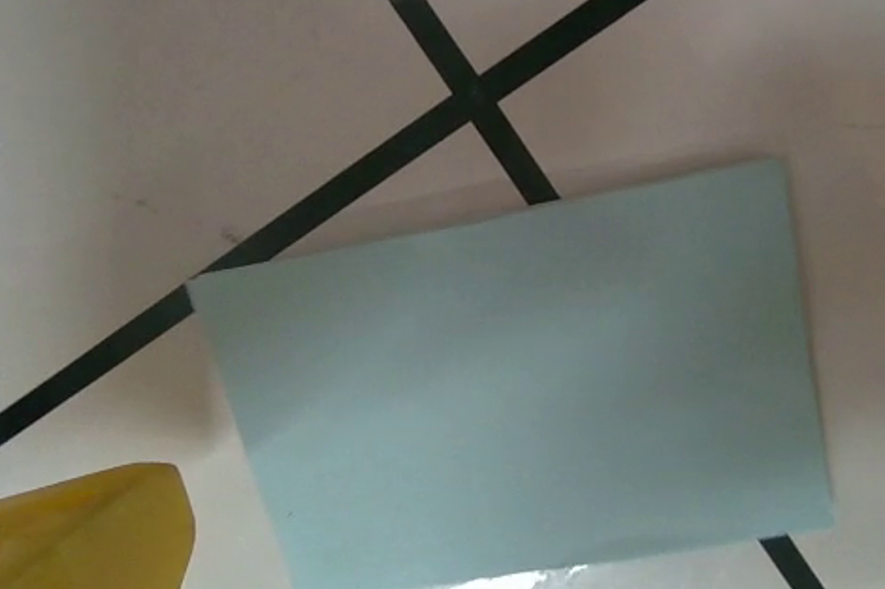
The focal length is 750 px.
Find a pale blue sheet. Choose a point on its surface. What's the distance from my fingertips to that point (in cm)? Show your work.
Where the fingertips would meet: at (550, 498), depth ≈ 9.3 cm
Pale blue sheet: at (558, 384), depth ≈ 10.0 cm
Forward = object depth − fingertip depth = 10.0 − 9.3 = 0.7 cm
Right of the fingertips ≈ 0.1 cm
Down from the fingertips ≈ -1.3 cm
Straight-line distance = √(forward² + right² + down²) = √(0.7² + 0.1² + (-1.3)²) = 1.5 cm
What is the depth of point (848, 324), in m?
0.10
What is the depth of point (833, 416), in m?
0.10
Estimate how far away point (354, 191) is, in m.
0.10
